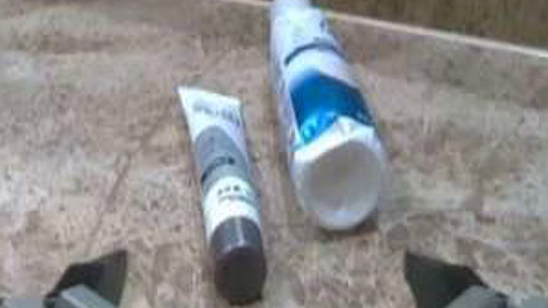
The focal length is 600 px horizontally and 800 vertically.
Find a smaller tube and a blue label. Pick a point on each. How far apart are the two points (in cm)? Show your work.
Smaller tube: pixel (228, 191), depth ≈ 23.7 cm
Blue label: pixel (323, 99), depth ≈ 25.1 cm
Offset in the image plane ≈ 4.8 cm
Depth offset = 25.1 − 23.7 = 1.4 cm
Straight-line distance = √(offset in the image plane² + depth offset²) = √(4.8² + 1.4²) = 5.0 cm
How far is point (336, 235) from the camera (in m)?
0.251
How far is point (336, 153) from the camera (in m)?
0.235
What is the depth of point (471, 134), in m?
0.291
